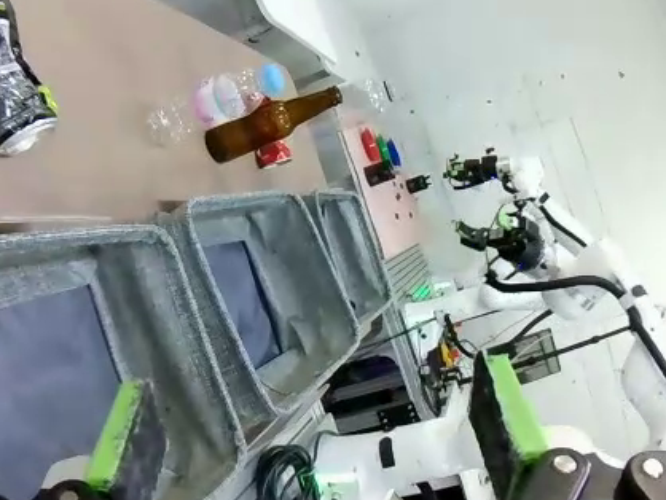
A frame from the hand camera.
<question>The black can near (2, 70) — depth (cm)? Answer in JSON.</question>
<answer>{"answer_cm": 37.8}</answer>
<question>Pixel (190, 121) — depth (cm)? Answer in JSON.</question>
<answer>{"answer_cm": 73.4}</answer>
<question>Pixel (321, 448) — depth (cm)? Answer in JSON.</question>
<answer>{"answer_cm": 105.5}</answer>
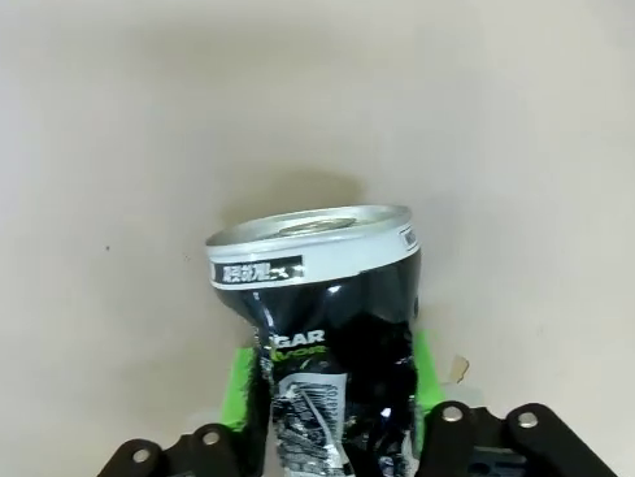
<question>The black can near (323, 315) — depth (cm)? Answer in JSON.</question>
<answer>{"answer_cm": 10.5}</answer>
<question>Pixel (233, 404) — depth (cm)? Answer in JSON.</question>
<answer>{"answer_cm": 11.5}</answer>
<question>Pixel (257, 458) — depth (cm)? Answer in JSON.</question>
<answer>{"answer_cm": 10.8}</answer>
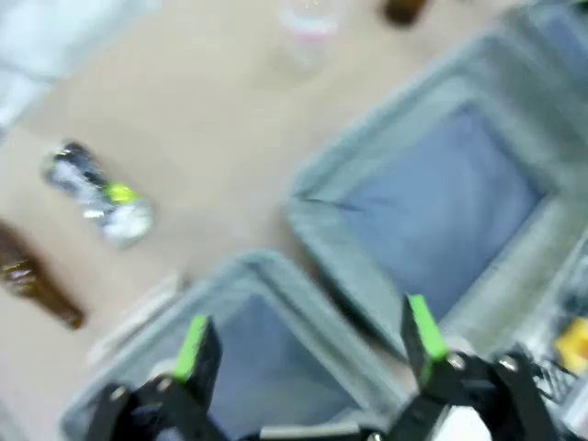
<question>The black can near (96, 191) — depth (cm)? Answer in JSON.</question>
<answer>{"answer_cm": 27.6}</answer>
<question>Pixel (375, 117) — depth (cm)? Answer in JSON.</question>
<answer>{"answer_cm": 26.1}</answer>
<question>Pixel (455, 389) — depth (cm)? Answer in JSON.</question>
<answer>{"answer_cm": 8.3}</answer>
